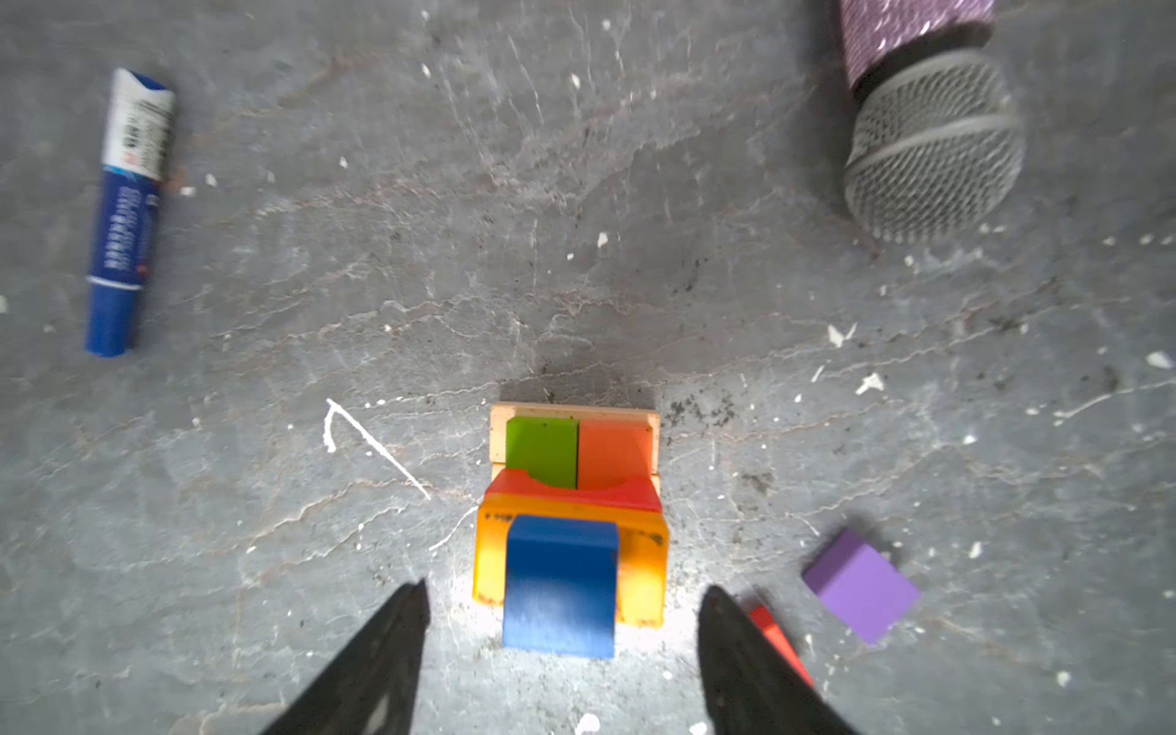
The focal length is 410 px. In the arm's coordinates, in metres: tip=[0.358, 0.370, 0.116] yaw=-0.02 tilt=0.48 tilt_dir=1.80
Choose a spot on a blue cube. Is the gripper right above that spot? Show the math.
Blue cube: at (561, 552)
Spot straight below the gripper: (565, 573)
Gap right in the image ~ -0.001 m
Gap up in the image ~ 0.005 m
Image right, in the arm's axes = (cos(yaw), sin(yaw)) = (cos(-0.02), sin(-0.02)) = (1.000, -0.020)
Image up, in the arm's axes = (-sin(yaw), cos(yaw)) = (0.020, 1.000)
Move = gap right * image right + gap up * image up = -0.001 * (1.000, -0.020) + 0.005 * (0.020, 1.000) = (-0.001, 0.005) m
Target = tip + move = (0.358, 0.370) + (-0.001, 0.005) = (0.357, 0.375) m
Distance to move = sqrt((-0.001)**2 + 0.005**2) = 0.005 m
Lined up (within 0.02 m)? 0.005 < 0.02, so yes
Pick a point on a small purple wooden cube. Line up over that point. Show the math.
Small purple wooden cube: at (867, 593)
Spot straight below the gripper: (565, 573)
Gap right in the image ~ 0.118 m
Gap up in the image ~ -0.038 m
Image right, in the arm's axes = (cos(yaw), sin(yaw)) = (cos(-0.02), sin(-0.02)) = (1.000, -0.020)
Image up, in the arm's axes = (-sin(yaw), cos(yaw)) = (0.020, 1.000)
Move = gap right * image right + gap up * image up = 0.118 * (1.000, -0.020) + (-0.038) * (0.020, 1.000) = (0.117, -0.040) m
Target = tip + move = (0.358, 0.370) + (0.117, -0.040) = (0.475, 0.330) m
Distance to move = sqrt(0.117**2 + (-0.040)**2) = 0.124 m
Lined up to begin with (within 0.02 m)? 0.124 >= 0.02, so no
